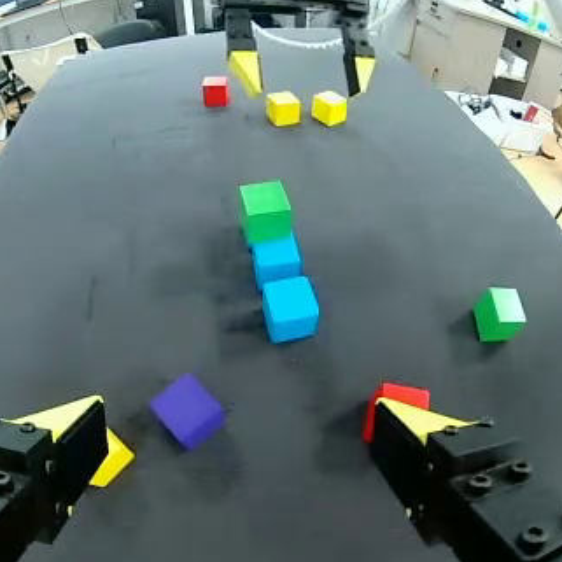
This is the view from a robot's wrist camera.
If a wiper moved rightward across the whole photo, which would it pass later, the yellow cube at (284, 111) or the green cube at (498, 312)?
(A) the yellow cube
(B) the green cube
B

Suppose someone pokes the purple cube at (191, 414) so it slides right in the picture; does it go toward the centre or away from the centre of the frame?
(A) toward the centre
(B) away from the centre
A

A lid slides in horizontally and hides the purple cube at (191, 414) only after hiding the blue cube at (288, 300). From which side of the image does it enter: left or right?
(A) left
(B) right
B

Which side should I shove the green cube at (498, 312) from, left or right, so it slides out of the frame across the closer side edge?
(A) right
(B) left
B

